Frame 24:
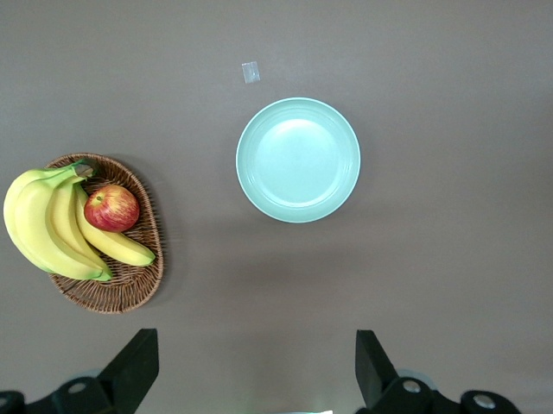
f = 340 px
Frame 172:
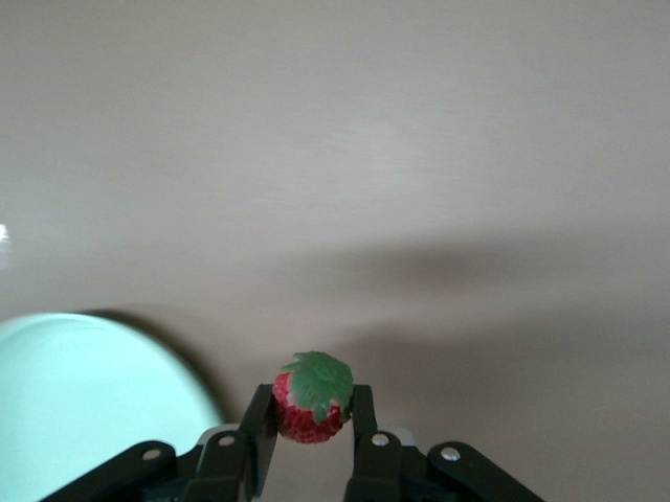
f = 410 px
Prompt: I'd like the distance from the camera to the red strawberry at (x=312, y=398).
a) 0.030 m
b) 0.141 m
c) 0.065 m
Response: b

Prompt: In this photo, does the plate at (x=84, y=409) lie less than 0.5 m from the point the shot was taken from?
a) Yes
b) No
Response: a

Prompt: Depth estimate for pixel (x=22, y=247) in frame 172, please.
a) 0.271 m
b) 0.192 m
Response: a

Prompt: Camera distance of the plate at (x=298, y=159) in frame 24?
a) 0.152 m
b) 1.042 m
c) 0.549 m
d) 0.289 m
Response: c

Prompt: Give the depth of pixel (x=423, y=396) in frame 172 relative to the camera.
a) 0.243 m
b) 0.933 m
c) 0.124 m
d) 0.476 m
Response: a

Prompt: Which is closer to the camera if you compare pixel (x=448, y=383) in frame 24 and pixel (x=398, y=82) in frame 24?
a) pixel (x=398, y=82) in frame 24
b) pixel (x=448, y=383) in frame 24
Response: a

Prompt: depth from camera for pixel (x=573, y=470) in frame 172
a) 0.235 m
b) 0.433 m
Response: a

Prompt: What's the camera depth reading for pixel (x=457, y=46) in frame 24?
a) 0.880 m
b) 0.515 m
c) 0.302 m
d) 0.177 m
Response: b

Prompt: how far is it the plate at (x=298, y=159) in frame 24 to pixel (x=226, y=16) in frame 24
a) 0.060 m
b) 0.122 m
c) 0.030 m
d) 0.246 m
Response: d

